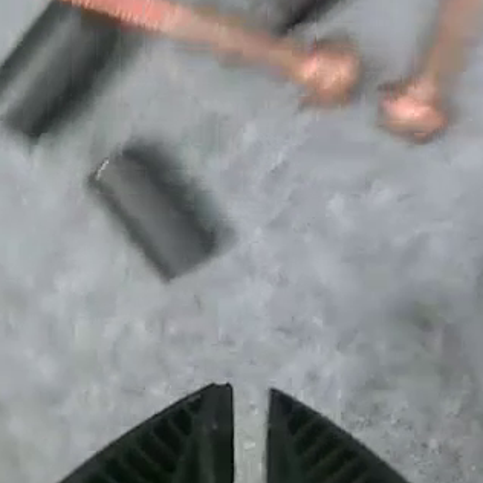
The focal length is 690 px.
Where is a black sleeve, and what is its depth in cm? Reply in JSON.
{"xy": [158, 210], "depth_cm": 18.6}
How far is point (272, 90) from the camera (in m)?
0.186
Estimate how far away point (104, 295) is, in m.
0.193
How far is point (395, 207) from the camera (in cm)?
20.0
